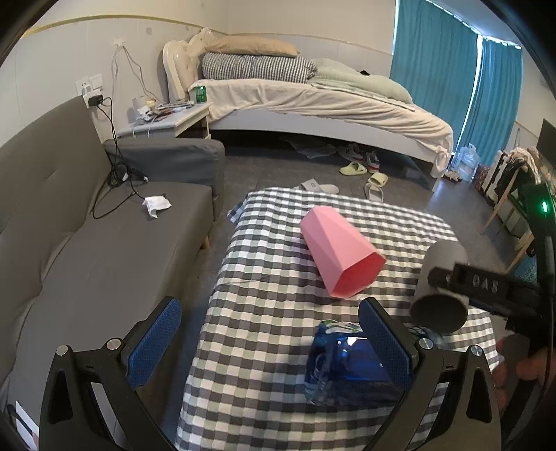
<question>Guess how far the pink faceted cup at (339, 255) is from the lens.</question>
<answer>18.8 cm.</answer>
<question>Which one is more distant from the lens: the blue plastic pack at (348, 364) or the grey sofa at (87, 243)?</question>
<answer>The grey sofa.</answer>
<question>The bed at (313, 101) — depth?</question>
<answer>115.0 cm.</answer>
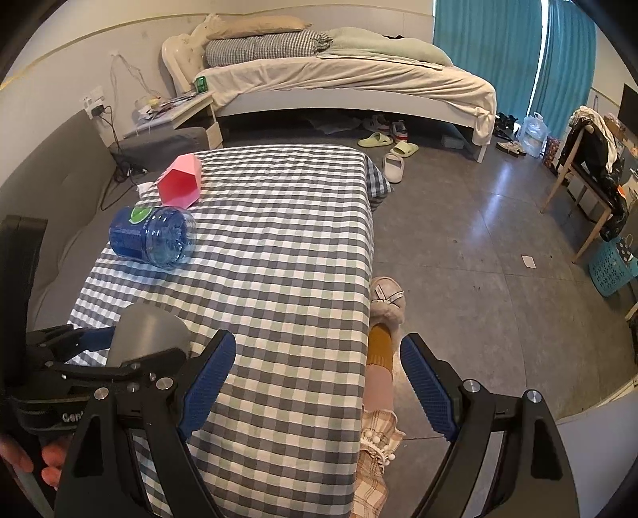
<question>Guess how far the spot at (211, 318) is from the lens.</question>
<answer>21.8 cm.</answer>
<question>Which one is more distant from the lens: the bed at (339, 79) or the spot at (184, 379)?</question>
<answer>The bed at (339, 79).</answer>
<question>The spot at (199, 323) — depth?</question>
<answer>21.5 cm.</answer>
